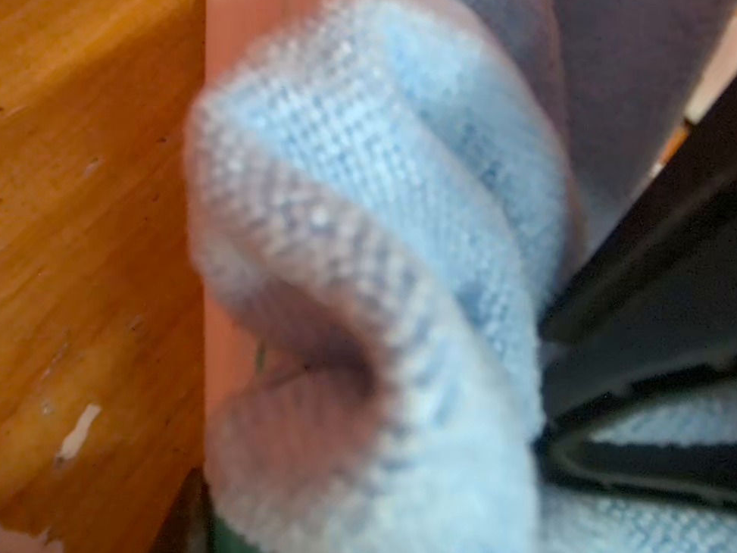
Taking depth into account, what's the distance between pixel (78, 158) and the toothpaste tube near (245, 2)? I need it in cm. 5.9 cm
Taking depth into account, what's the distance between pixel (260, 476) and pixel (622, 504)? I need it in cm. 5.9 cm
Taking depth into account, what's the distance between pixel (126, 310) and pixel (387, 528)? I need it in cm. 6.5 cm
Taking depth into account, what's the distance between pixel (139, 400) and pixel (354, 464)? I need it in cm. 5.2 cm
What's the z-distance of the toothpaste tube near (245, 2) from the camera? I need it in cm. 12.5 cm
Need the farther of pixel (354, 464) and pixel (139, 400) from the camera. pixel (139, 400)
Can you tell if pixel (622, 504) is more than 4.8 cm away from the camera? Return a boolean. true
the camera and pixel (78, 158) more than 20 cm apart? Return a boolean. false
